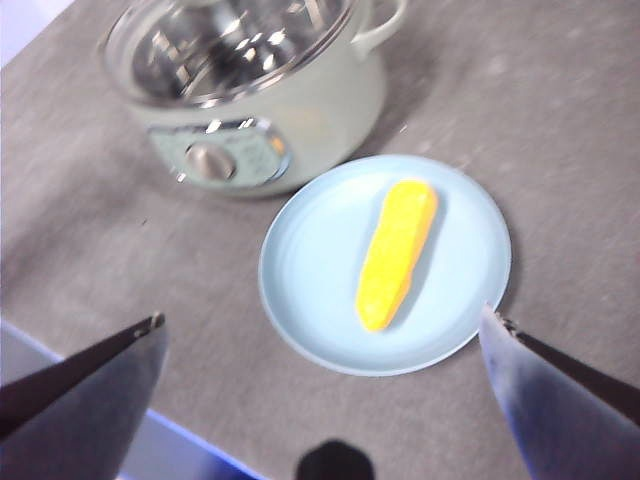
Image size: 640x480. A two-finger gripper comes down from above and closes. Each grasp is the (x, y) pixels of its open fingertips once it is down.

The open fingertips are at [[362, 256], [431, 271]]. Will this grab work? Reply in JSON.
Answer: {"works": true}

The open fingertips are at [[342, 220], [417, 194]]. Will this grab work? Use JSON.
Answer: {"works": false, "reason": "slips"}

